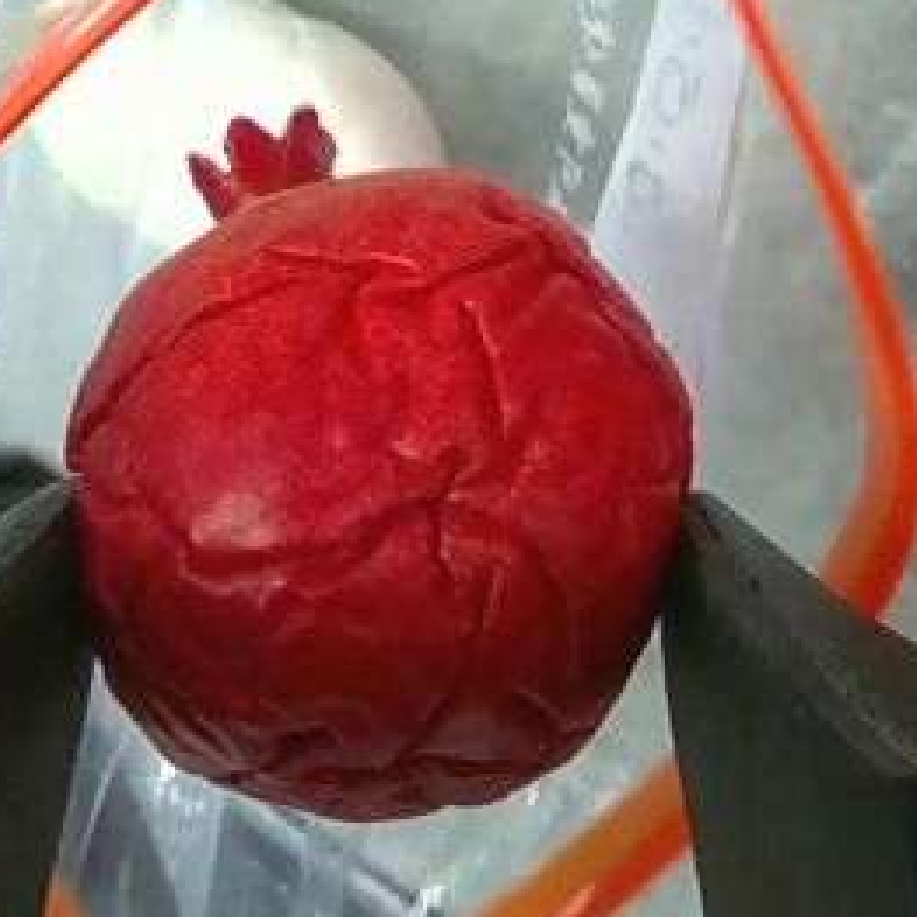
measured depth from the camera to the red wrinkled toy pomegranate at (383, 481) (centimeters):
11.6
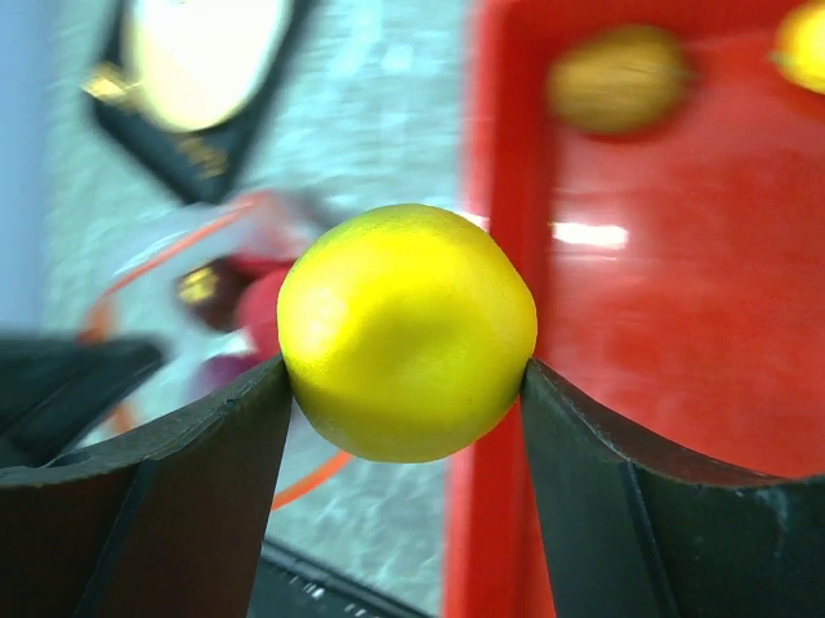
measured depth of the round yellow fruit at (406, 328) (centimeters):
11.8
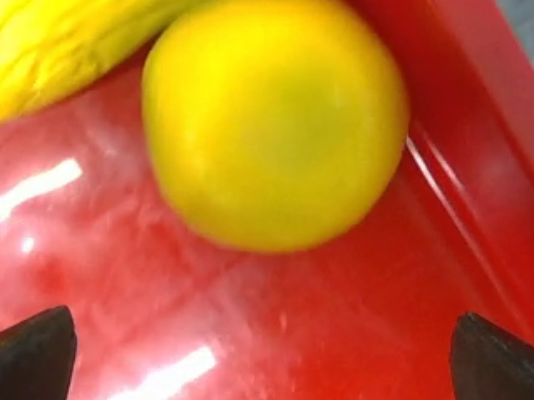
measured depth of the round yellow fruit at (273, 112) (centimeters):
16.2
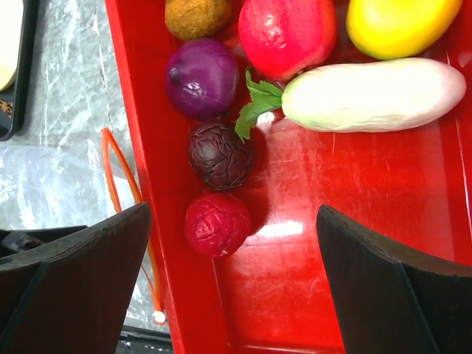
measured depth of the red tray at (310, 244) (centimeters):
29.5
